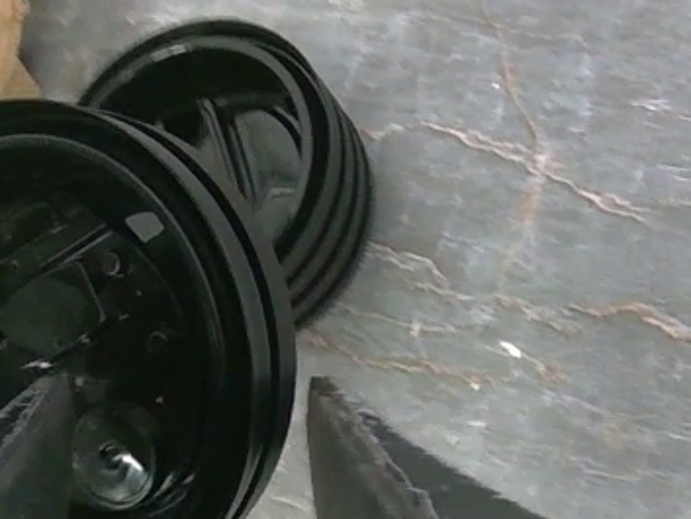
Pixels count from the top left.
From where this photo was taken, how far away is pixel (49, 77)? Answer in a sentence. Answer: From the viewpoint of this photo, pixel (49, 77) is 32.6 centimetres away.
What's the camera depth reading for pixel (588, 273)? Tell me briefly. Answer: The picture puts pixel (588, 273) at a depth of 24.2 centimetres.
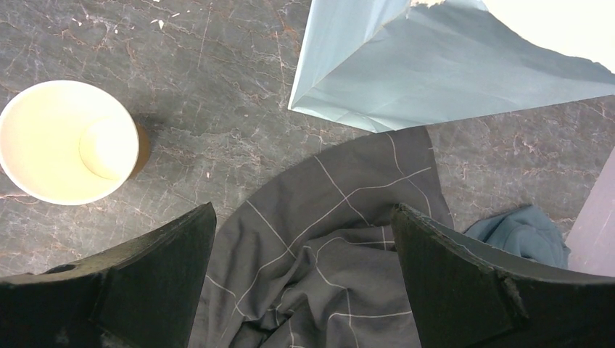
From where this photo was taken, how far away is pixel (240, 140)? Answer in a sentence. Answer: From the viewpoint of this photo, pixel (240, 140) is 33.6 centimetres away.
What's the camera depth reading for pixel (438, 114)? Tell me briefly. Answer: The picture puts pixel (438, 114) at a depth of 24.0 centimetres.
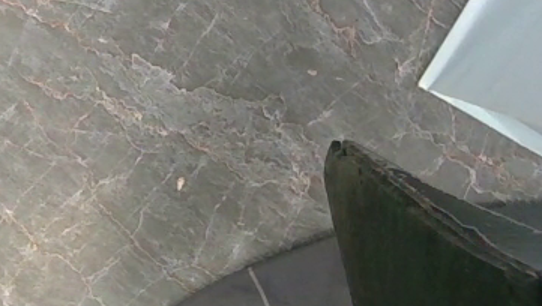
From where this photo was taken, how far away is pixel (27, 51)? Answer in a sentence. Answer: From the viewpoint of this photo, pixel (27, 51) is 26.2 centimetres away.
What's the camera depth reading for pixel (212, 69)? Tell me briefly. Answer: The picture puts pixel (212, 69) at a depth of 27.8 centimetres.
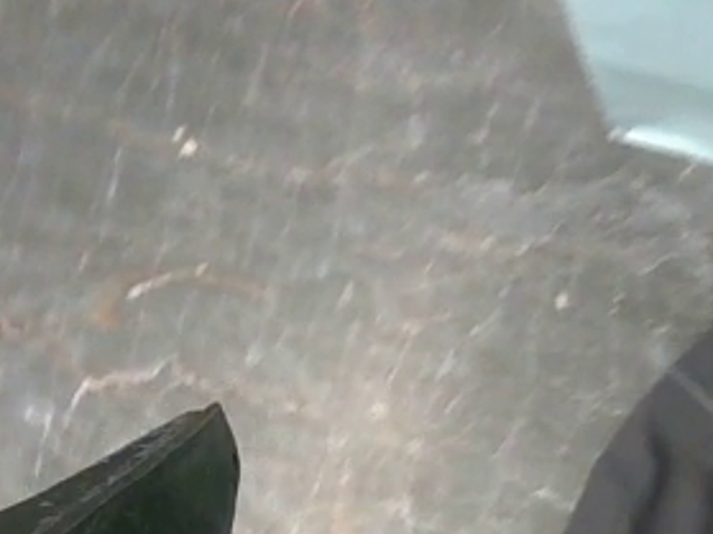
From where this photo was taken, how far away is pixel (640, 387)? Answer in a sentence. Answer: From the viewpoint of this photo, pixel (640, 387) is 38.0 centimetres away.
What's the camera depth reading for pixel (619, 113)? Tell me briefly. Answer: The picture puts pixel (619, 113) at a depth of 37.5 centimetres.
